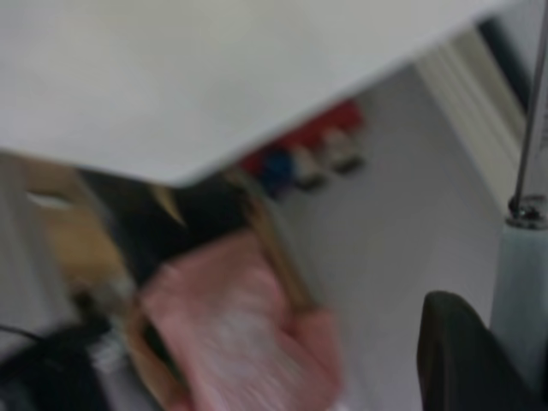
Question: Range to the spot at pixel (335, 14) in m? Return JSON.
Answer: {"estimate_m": 0.52}

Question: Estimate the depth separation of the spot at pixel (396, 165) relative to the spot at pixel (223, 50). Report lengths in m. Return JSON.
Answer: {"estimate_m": 1.01}

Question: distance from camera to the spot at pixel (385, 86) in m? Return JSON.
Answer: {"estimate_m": 1.54}

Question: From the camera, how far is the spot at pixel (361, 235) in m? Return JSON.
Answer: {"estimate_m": 1.53}

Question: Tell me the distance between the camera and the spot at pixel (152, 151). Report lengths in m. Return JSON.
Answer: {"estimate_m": 0.65}

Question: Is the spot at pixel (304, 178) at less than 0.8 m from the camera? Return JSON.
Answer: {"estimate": false}

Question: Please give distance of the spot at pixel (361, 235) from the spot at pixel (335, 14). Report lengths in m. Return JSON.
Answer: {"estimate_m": 1.06}

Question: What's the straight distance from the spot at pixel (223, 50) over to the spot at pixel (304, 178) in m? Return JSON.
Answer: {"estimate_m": 1.02}

